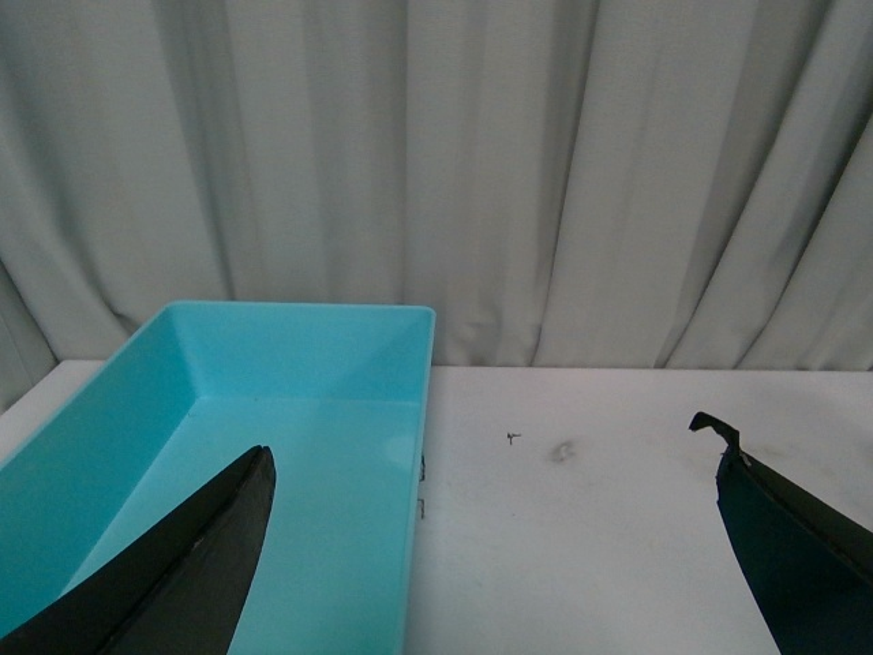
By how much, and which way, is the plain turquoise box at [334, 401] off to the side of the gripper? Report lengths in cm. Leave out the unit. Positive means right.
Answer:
-10.5
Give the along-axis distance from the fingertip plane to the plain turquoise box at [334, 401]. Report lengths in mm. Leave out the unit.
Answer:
341
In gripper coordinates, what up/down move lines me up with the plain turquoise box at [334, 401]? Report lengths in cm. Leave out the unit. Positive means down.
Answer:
24.5
